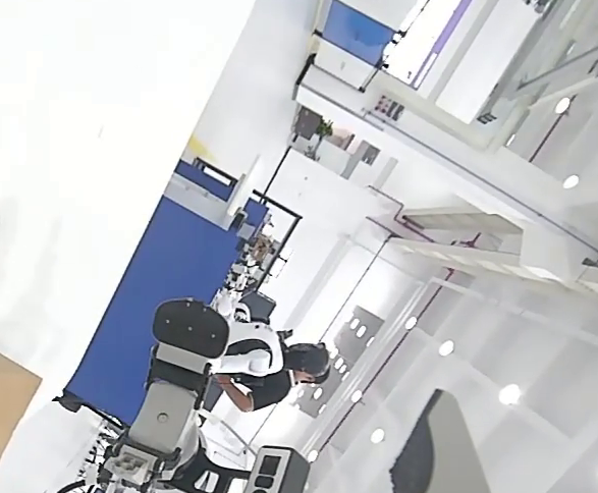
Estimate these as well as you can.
**Question:** Range to the spot at pixel 307,200, in metres? No need to be exact. Number only.
**Answer:** 8.7

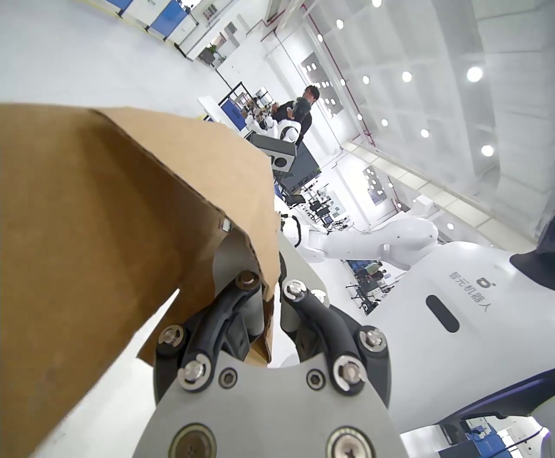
**Question:** Range to the spot at pixel 181,109, in metres? No need to be exact. Number only.
**Answer:** 3.4

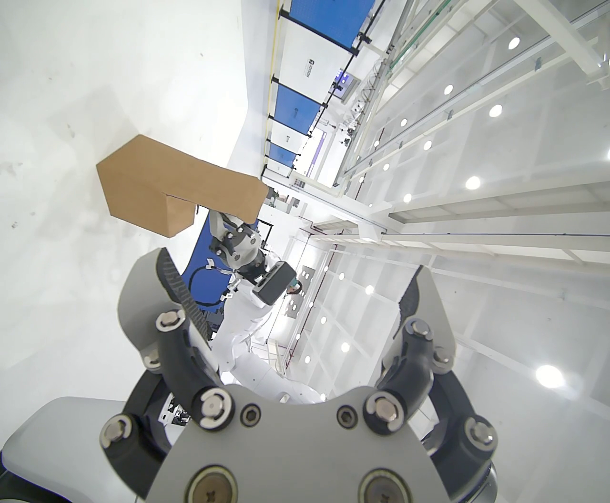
**Question:** Range to the spot at pixel 57,264, in metres? No need to be exact. Number only.
**Answer:** 0.2

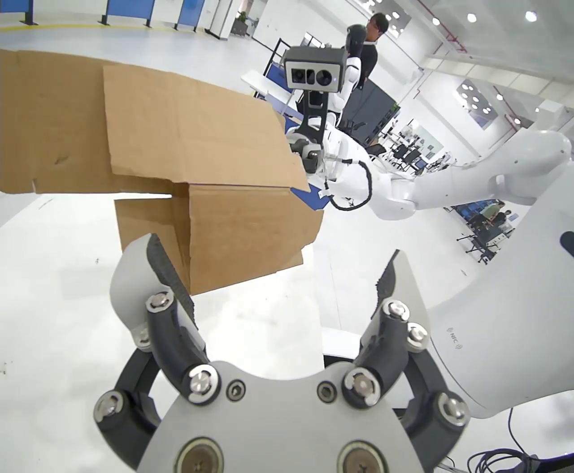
**Question:** Range to the spot at pixel 190,53, in metres? No need to be exact. Number only.
**Answer:** 3.8

